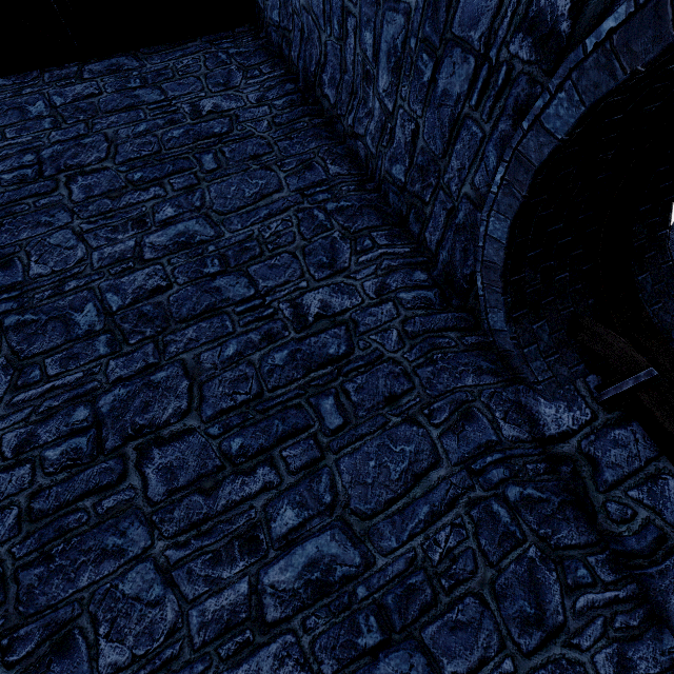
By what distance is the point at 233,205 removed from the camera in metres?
3.99

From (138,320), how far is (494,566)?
3.80 meters

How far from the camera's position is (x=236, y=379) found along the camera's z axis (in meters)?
3.13

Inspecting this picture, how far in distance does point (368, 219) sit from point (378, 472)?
277cm

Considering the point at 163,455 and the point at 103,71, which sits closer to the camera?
the point at 163,455

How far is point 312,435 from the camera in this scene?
296 cm

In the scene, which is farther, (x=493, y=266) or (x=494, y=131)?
(x=493, y=266)

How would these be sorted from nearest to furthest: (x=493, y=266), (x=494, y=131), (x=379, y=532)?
1. (x=494, y=131)
2. (x=379, y=532)
3. (x=493, y=266)

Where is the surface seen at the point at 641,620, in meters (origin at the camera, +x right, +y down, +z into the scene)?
(2.28, 2.12, 2.52)

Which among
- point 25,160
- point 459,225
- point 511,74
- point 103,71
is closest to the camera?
point 511,74

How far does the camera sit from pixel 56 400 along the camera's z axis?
2.98m

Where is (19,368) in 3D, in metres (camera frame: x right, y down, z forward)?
(-2.91, 0.28, 3.09)

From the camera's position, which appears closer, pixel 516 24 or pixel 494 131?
pixel 516 24

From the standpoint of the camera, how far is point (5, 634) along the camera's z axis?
2.32 meters

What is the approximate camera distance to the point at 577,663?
2.41 m

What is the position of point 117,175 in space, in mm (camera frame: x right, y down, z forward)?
(-2678, -1971, 4109)

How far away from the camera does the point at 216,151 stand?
14.3 ft

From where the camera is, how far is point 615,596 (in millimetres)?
2572

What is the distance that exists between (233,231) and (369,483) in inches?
119

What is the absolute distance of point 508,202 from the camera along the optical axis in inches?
98.2

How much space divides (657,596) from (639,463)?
0.93m

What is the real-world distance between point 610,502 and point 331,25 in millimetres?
5452

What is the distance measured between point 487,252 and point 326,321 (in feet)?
5.23
